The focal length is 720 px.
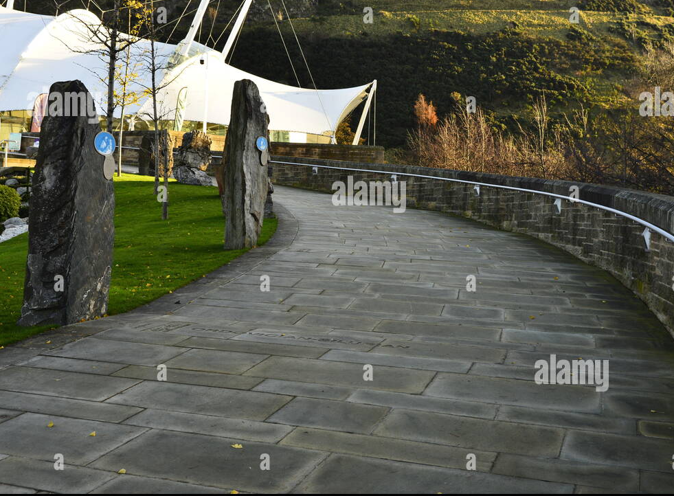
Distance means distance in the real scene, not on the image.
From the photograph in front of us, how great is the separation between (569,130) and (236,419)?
3855cm

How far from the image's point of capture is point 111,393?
5097 mm

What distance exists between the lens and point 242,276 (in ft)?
31.6

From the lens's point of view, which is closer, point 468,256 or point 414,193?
point 468,256

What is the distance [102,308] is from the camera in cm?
767

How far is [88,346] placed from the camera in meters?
6.41

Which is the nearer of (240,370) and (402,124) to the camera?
(240,370)

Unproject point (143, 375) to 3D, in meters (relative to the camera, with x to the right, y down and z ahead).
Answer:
(-1.46, 0.96, 5.53)

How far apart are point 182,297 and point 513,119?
166 ft

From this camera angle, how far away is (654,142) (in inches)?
571

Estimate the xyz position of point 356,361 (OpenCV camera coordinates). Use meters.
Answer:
(0.16, 0.92, 5.87)

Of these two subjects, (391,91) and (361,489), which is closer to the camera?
(361,489)

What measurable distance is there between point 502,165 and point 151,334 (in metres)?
21.8

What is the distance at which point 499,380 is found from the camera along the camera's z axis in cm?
535

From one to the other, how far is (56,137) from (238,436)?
4.21 m

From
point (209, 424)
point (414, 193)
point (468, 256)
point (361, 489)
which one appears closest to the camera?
point (361, 489)

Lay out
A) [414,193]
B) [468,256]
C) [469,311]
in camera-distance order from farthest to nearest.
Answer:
[414,193] → [468,256] → [469,311]

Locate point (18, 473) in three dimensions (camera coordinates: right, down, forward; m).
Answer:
(-1.65, 1.17, 3.83)

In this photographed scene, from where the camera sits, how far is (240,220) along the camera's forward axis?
38.4ft

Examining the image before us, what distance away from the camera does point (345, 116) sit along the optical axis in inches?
2029

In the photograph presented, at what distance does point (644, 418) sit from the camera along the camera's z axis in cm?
454

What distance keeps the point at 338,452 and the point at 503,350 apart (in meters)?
2.58

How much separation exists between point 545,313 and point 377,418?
359 cm
